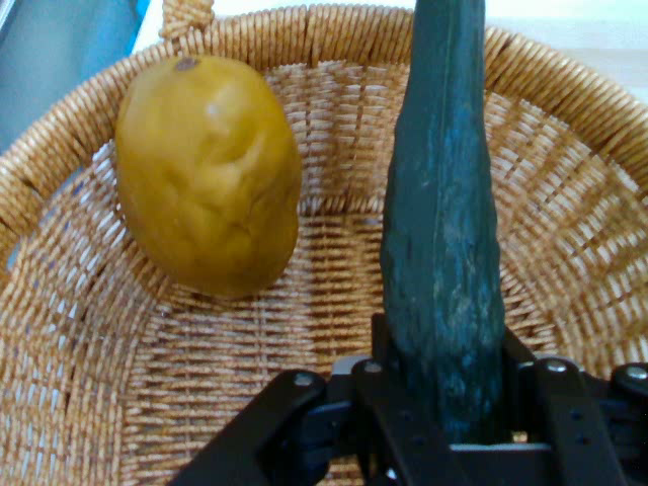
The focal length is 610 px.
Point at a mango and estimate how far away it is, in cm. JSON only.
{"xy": [209, 174], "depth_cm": 18.9}
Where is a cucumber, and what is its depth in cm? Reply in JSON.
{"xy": [442, 254], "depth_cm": 14.9}
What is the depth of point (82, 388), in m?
0.23
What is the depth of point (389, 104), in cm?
25.2
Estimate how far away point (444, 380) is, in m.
0.15
